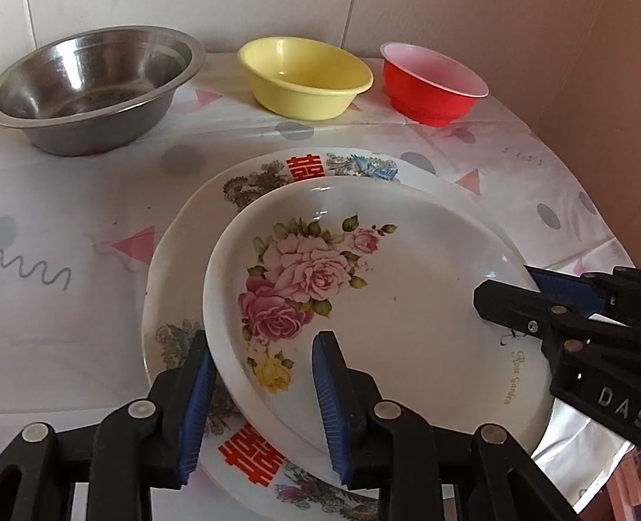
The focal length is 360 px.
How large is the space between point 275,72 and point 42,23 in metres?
0.26

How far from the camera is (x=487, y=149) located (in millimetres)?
326

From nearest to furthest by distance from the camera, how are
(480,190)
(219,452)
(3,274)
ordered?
(219,452) → (3,274) → (480,190)

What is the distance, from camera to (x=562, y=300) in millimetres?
123

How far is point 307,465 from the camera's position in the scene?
9.8cm

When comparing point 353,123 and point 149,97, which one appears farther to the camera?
point 353,123

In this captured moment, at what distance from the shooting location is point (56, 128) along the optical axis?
0.517 feet

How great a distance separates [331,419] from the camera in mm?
88

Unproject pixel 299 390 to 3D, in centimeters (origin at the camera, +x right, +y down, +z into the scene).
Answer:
(-0.7, 5.0, 13.4)

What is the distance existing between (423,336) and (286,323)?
0.07 meters

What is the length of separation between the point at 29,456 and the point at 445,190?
22.8 cm

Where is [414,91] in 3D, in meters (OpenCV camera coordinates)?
(0.089, -0.148, 0.290)

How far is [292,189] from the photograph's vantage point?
0.16 meters

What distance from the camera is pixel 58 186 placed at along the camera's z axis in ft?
0.60

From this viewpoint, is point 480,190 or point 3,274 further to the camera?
point 480,190

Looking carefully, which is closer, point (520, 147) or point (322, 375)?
point (322, 375)

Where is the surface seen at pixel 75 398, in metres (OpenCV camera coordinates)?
(-0.104, 0.063, 0.122)

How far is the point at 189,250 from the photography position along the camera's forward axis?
0.468 ft

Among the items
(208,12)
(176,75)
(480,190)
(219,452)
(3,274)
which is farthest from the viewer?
(208,12)

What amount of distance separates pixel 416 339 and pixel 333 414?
3.29 inches

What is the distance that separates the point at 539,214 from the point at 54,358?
1.226ft

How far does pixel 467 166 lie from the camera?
297 millimetres

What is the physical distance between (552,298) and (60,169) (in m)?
0.29
